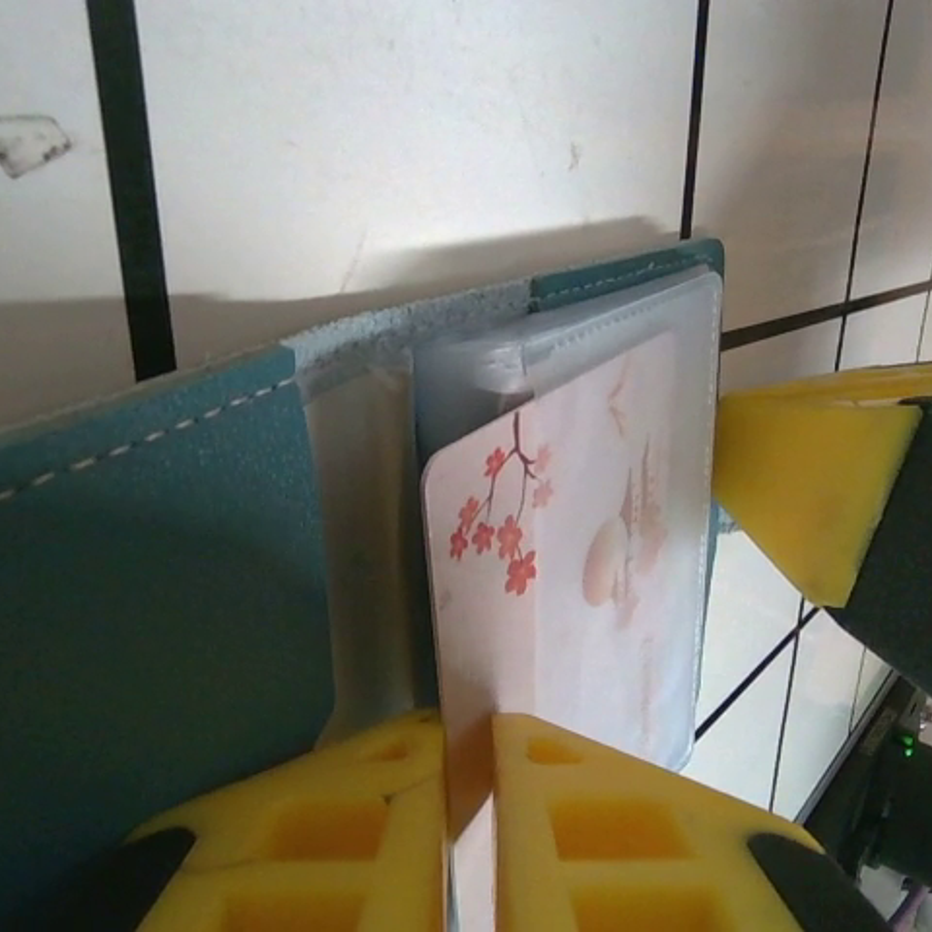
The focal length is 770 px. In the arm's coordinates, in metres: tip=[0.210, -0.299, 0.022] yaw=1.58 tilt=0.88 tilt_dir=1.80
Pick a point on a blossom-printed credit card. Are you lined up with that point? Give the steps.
Blossom-printed credit card: pixel (569, 564)
Spot straight below the gripper: (401, 713)
Error right in the image ≈ 0.017 m
Error up in the image ≈ 0.020 m
Image right, in the arm's axes = (cos(yaw), sin(yaw)) = (cos(1.58), sin(1.58)) = (-0.009, 1.000)
Image up, in the arm's axes = (-sin(yaw), cos(yaw)) = (-1.000, -0.009)
Move = error right × image right + error up × image up = 0.017 × (-0.009, 1.000) + 0.020 × (-1.000, -0.009) = (-0.020, 0.017) m
New position = tip + move = (0.210, -0.299) + (-0.020, 0.017) = (0.190, -0.282) m
Distance to move = √((-0.020)² + 0.017²) = 0.026 m
Lined up (within 0.02 m)? 0.026 ≥ 0.02, so no
